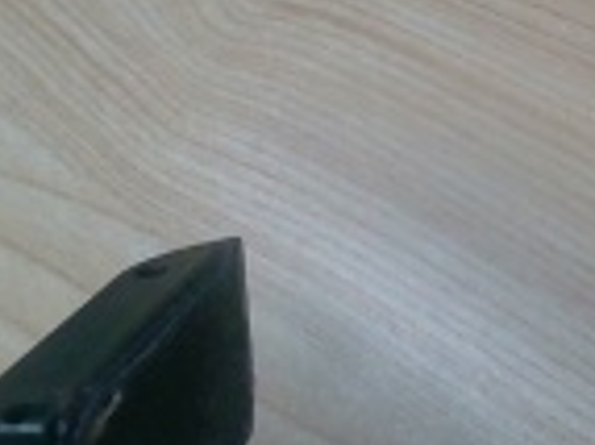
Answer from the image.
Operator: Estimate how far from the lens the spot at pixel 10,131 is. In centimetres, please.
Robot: 16.3
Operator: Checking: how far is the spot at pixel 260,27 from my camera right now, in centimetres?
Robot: 16.9
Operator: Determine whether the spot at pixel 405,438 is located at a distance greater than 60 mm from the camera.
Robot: Yes
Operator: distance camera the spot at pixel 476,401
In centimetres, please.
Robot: 11.9
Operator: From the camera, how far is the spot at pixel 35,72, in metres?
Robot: 0.171
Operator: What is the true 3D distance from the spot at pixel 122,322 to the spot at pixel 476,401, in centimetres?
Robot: 5.6
